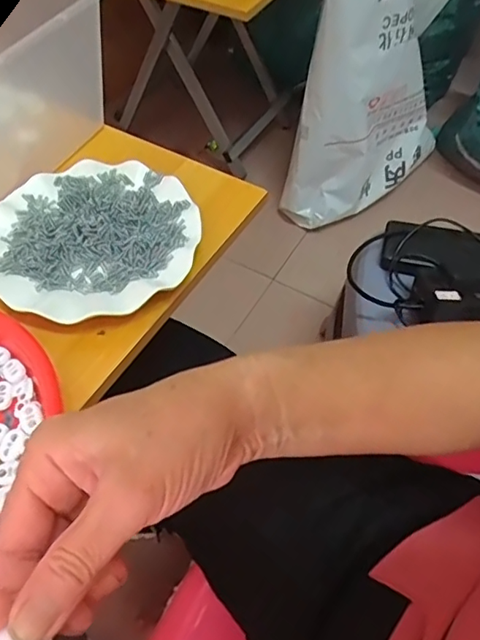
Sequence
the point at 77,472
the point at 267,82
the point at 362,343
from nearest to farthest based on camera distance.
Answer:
the point at 77,472, the point at 362,343, the point at 267,82

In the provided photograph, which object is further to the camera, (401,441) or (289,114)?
(289,114)

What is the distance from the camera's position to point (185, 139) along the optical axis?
1187mm

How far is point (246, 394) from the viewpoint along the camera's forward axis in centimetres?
23.6

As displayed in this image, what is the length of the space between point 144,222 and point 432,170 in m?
0.915

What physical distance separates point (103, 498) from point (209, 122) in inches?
39.97

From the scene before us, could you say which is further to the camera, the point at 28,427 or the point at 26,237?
the point at 26,237

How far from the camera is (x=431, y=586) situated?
0.320m

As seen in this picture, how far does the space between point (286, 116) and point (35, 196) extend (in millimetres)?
869

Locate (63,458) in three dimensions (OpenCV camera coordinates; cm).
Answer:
(-7.0, 5.5, 21.5)

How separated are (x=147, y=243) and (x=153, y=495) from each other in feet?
0.935

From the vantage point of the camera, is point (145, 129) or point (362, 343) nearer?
point (362, 343)

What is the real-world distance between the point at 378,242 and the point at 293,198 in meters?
0.397

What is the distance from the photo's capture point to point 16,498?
0.216 metres

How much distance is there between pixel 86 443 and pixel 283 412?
0.293 ft

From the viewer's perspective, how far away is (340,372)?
27.2 cm

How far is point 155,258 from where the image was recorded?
1.461 ft

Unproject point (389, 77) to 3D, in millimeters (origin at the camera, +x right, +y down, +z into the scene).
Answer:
(256, -414, 911)

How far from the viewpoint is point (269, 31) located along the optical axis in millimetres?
1085

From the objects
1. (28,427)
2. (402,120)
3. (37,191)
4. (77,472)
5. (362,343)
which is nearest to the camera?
(77,472)

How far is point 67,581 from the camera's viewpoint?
19.6 cm

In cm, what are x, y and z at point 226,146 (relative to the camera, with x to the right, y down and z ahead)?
(-2.8, -36.9, 112.8)

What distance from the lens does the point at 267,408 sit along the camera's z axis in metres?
0.245
